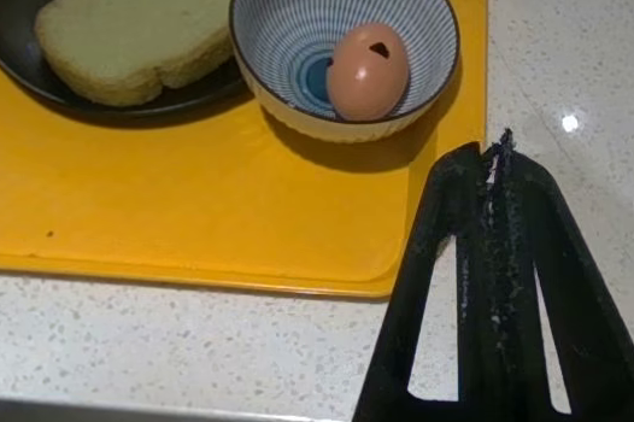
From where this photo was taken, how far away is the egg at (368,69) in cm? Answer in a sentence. The photo places the egg at (368,69) at a depth of 36 cm.
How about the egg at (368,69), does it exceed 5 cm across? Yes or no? no
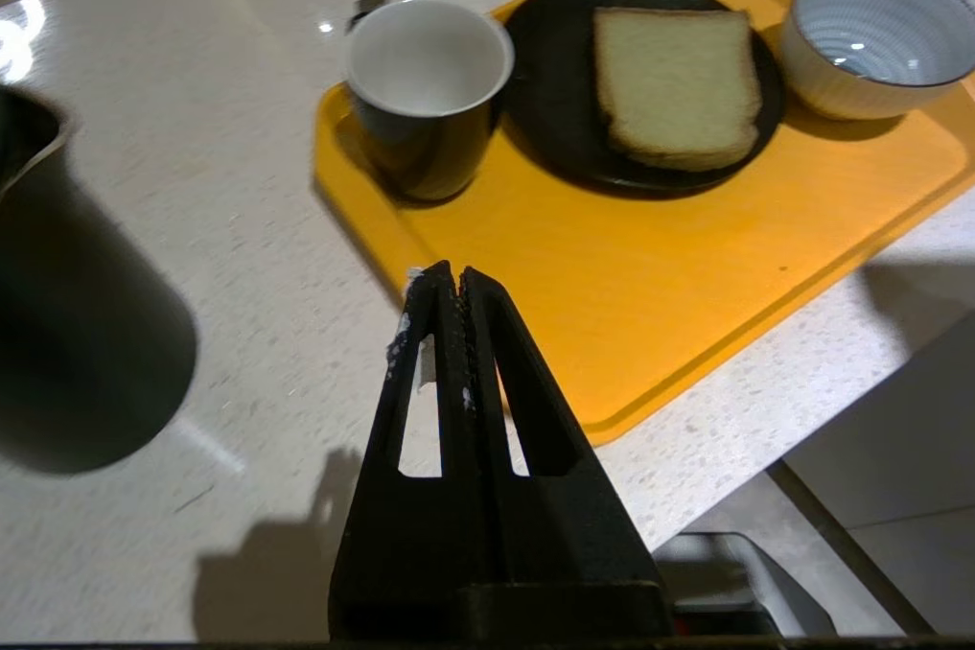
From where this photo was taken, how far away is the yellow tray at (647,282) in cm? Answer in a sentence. The photo places the yellow tray at (647,282) at a depth of 38 cm.
